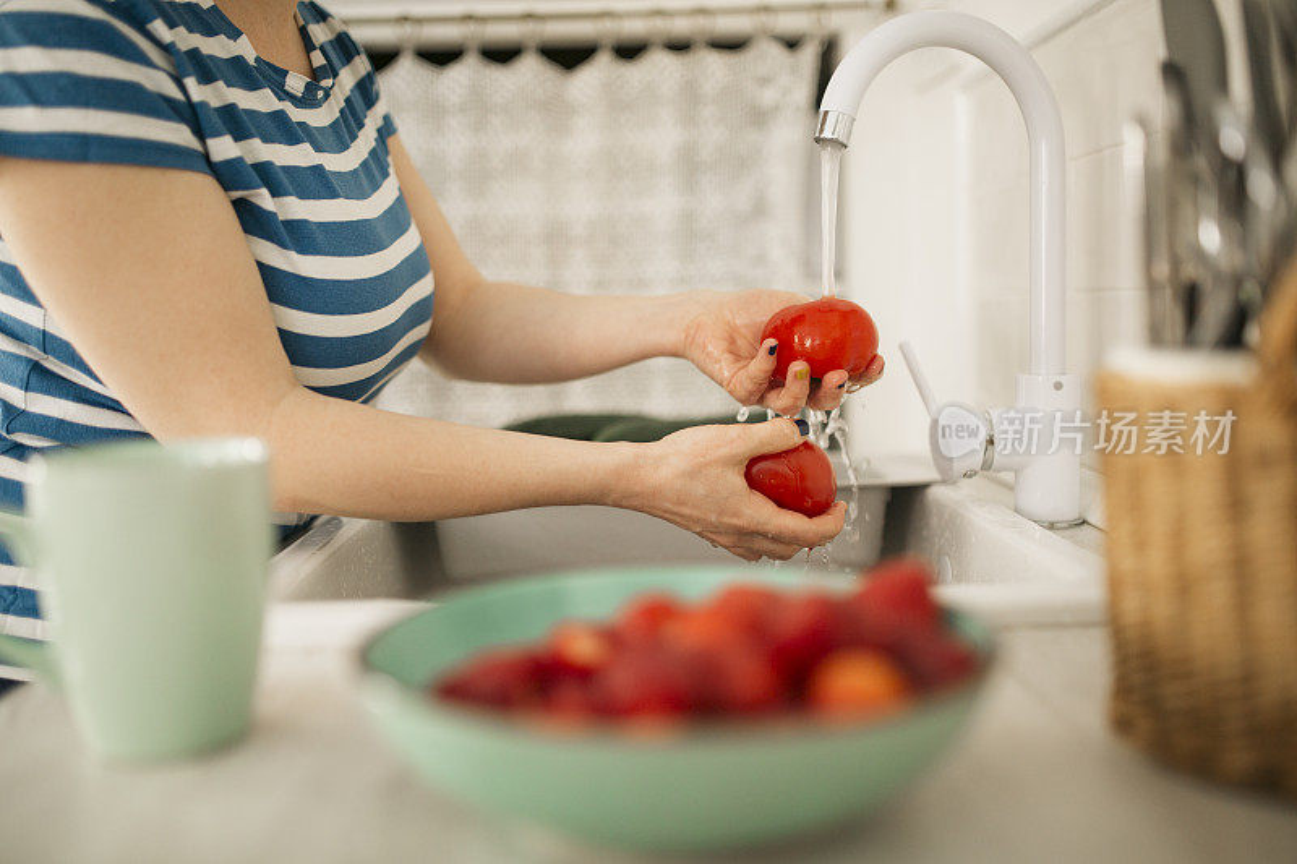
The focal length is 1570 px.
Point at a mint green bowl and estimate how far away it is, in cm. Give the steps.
Location: (628, 765)
Endpoints: (365, 688), (924, 765)
Size in the image = sqrt((924 - 365)^2 + (765 - 688)^2) = 564 px
Actual size ≈ 20.4 cm
Depth = focal length * actual size / size in the image = 1570 * 20.4 / 564 = 56.8 cm
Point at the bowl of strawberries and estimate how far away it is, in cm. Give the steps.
Location: (681, 696)
Endpoints: (370, 705), (983, 681)
Size in the image = sqrt((983 - 370)^2 + (705 - 681)^2) = 613 px
Actual size ≈ 22.5 cm
Depth = focal length * actual size / size in the image = 1570 * 22.5 / 613 = 57.6 cm
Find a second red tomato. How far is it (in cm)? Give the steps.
Location: (795, 479)
Endpoints: (748, 467), (837, 488)
Size in the image = sqrt((837 - 748)^2 + (488 - 467)^2) = 91 px
Actual size ≈ 5.7 cm
Depth = focal length * actual size / size in the image = 1570 * 5.7 / 91 = 98.3 cm
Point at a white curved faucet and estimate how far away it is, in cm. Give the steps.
Location: (1049, 260)
Endpoints: (937, 12), (1059, 522)
Size in the image = sqrt((1059 - 937)^2 + (522 - 12)^2) = 524 px
Actual size ≈ 33.3 cm
Depth = focal length * actual size / size in the image = 1570 * 33.3 / 524 = 99.8 cm
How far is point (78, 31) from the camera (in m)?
0.854
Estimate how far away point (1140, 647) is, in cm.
63.5
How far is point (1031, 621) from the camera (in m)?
0.758
